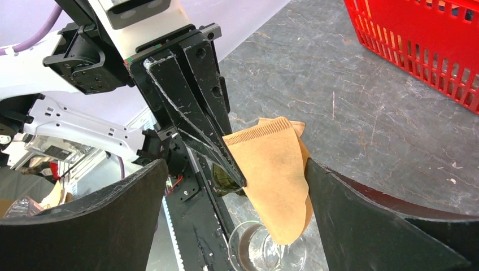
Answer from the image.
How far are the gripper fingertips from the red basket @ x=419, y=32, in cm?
roughly 36 centimetres

